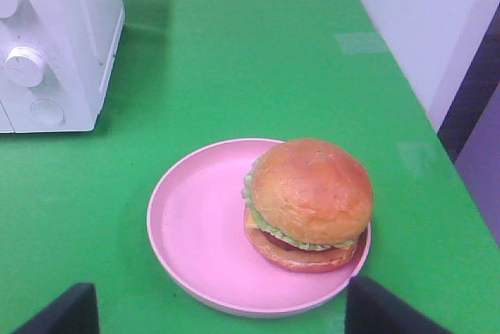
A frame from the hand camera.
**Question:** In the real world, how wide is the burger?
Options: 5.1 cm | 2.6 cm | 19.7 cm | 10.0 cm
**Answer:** 10.0 cm

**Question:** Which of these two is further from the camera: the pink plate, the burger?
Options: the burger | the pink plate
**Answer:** the pink plate

